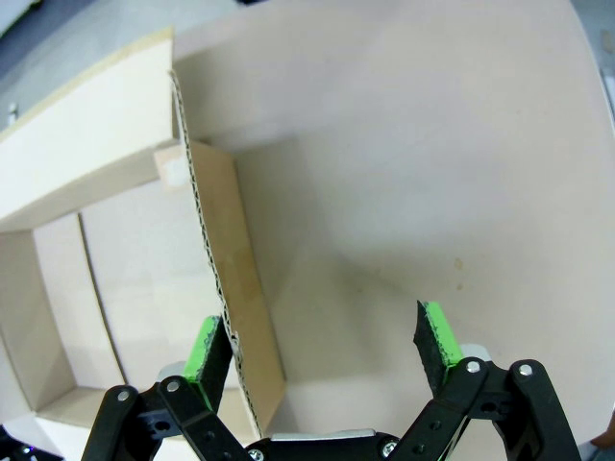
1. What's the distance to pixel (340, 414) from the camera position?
35.2 cm
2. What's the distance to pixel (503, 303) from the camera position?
30.9 cm
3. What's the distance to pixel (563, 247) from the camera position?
29.1 cm
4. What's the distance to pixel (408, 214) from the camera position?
31.9 cm
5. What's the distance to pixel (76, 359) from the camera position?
41.3 cm
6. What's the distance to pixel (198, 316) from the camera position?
36.5 cm
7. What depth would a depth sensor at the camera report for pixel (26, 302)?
37.5 cm
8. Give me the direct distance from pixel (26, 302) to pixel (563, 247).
66.9 cm
